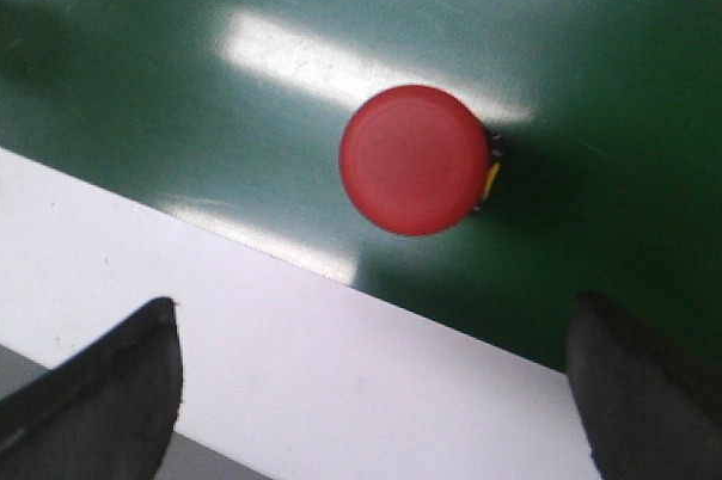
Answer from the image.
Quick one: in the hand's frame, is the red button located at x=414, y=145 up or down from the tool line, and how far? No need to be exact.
Move 3 cm up.
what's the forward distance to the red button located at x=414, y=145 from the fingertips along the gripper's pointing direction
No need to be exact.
Looks like 3 cm.
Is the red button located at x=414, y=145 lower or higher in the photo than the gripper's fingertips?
The red button located at x=414, y=145 is higher in the photo.
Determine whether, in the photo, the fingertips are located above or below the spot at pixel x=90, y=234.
In the photo, the fingertips are below the spot at pixel x=90, y=234.
